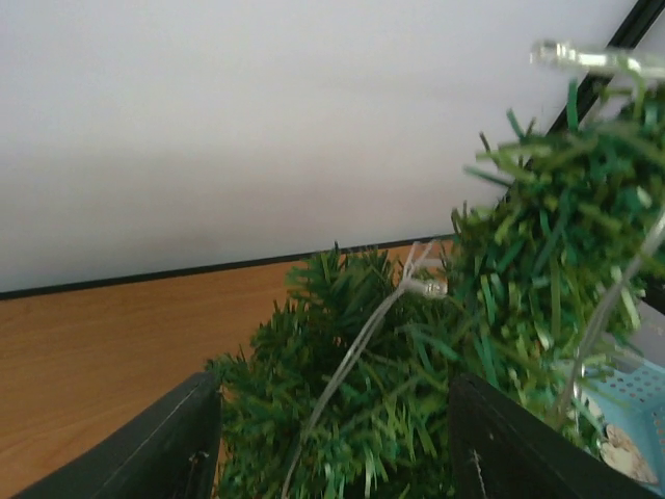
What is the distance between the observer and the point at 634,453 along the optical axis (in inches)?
21.65

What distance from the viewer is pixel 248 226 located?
1.973 ft

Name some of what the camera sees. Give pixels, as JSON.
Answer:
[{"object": "light string", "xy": [358, 348]}]

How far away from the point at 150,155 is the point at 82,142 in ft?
0.22

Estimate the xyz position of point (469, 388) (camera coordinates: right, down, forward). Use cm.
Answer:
(3.0, 3.0, 8.8)

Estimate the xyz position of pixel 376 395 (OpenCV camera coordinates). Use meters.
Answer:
(0.016, 0.049, 0.138)

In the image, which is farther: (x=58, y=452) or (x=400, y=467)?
(x=58, y=452)

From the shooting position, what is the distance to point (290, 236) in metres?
0.66

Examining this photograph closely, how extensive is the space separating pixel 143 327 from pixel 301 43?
383mm

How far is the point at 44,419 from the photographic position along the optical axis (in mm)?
397

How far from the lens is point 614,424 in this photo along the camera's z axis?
1.907ft

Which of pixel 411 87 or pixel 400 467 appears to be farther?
pixel 411 87

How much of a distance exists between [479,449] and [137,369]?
462 millimetres

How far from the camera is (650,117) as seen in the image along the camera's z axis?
0.248ft

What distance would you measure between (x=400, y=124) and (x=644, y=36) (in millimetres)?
440

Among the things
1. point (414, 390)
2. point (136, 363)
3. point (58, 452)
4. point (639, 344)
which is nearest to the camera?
point (414, 390)

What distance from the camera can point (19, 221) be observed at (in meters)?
0.45

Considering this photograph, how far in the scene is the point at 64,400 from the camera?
0.41 meters
